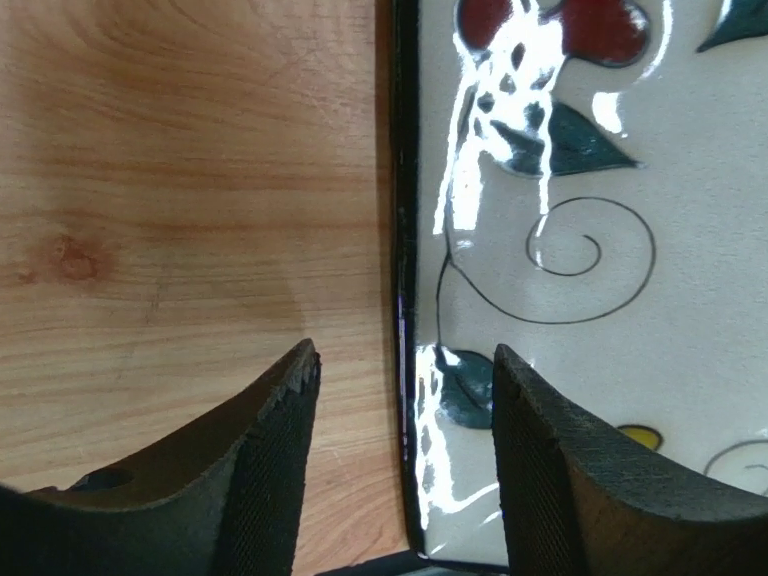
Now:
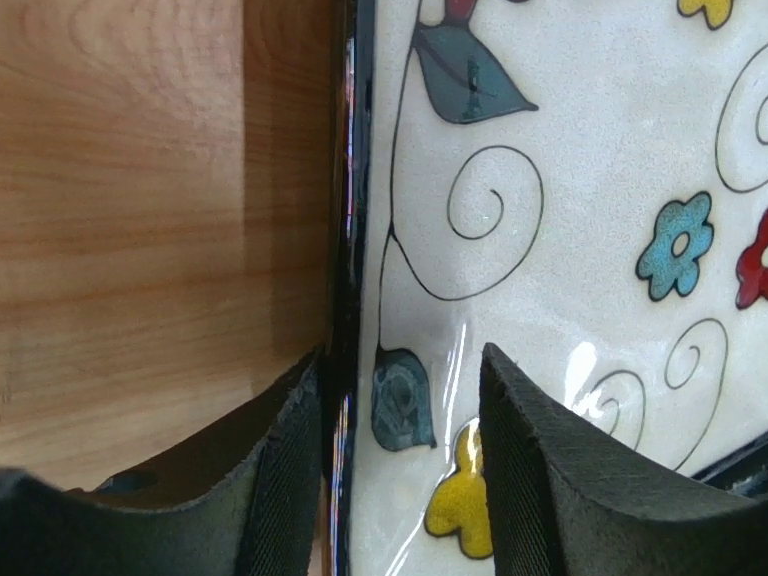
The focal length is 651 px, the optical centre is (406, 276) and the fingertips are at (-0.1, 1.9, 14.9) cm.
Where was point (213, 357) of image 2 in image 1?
[328, 295]
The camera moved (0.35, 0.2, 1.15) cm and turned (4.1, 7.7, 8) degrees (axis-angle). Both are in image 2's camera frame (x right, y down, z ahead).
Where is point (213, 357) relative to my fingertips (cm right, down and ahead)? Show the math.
In image 1: (328, 295)
Lens distortion: small
With the camera's turn undone = (328, 295) rotated by (-4.1, -7.7, -8) degrees = (244, 360)
Parallax in x = 244 - 213 = 31 px
Pixels from centre = 244 - 406 = -162 px
Depth = (focal length · move right - pixels from centre · move ahead) / parallax = (651 · 0.35 - (-162) · 1.15) / 31 = (227.85 - (-186.3)) / 31 = 414.15 / 31 = 13.4 cm
Right of the camera = (x - centre x) · depth / focal length = (213 - 406) · 13.4 / 651 = -4.0 cm
Down from the camera = (y - centre y) · depth / focal length = (357 - 276) · 13.4 / 651 = 1.7 cm
From the fingertips = (right, down, depth) - fingertips = (-4.0, 1.7, 13.4) - (-0.1, 1.9, 14.9) = (-3.9, -0.2, -1.5) cm
Would the fingertips close on that exact spot? maybe
